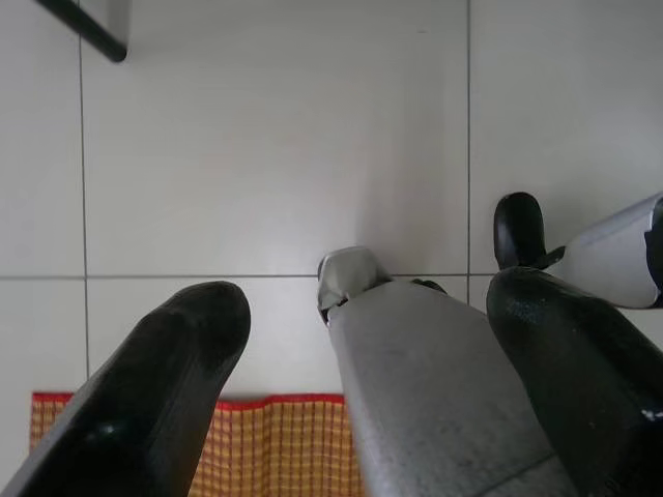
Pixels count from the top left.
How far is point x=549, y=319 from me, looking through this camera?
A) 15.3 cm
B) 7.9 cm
B
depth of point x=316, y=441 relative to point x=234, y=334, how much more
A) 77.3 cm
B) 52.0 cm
B
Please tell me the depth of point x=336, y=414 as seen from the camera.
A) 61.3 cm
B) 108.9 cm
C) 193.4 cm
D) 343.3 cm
A
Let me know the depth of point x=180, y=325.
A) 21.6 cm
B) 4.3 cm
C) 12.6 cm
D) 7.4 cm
D
